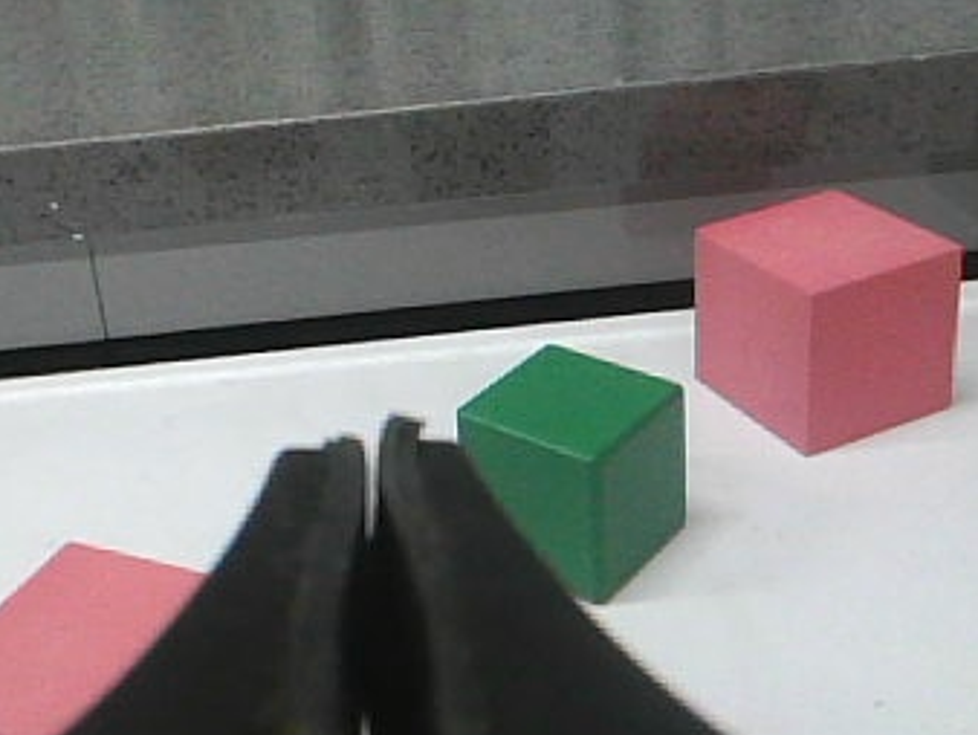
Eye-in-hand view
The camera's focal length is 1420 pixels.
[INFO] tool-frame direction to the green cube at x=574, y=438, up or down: down
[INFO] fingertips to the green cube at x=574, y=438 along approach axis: 24.9 cm
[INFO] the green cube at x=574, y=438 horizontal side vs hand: right
